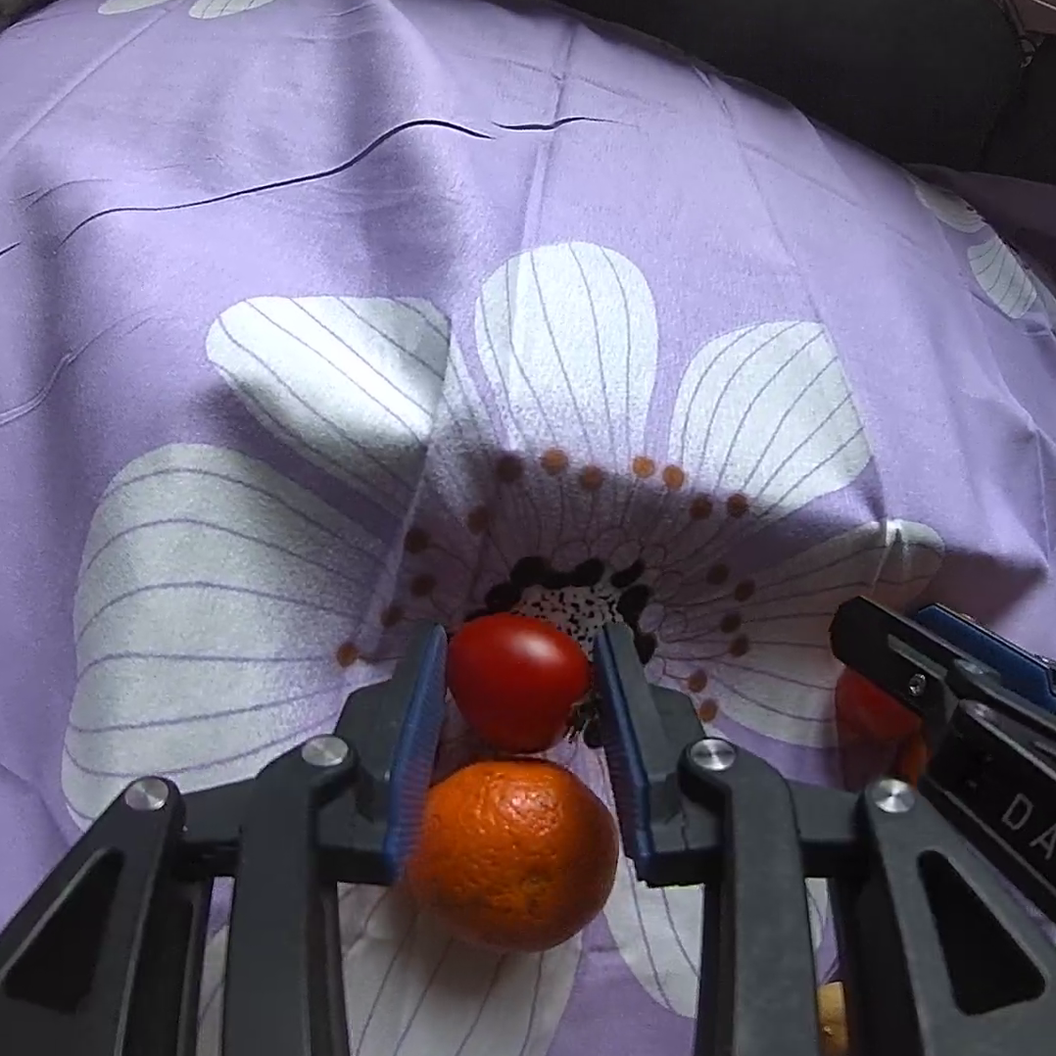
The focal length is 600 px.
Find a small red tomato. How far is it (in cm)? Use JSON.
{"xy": [516, 677], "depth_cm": 11.4}
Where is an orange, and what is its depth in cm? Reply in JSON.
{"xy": [516, 849], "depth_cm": 9.1}
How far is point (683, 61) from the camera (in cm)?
29.7
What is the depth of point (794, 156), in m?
0.276
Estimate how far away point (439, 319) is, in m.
0.142
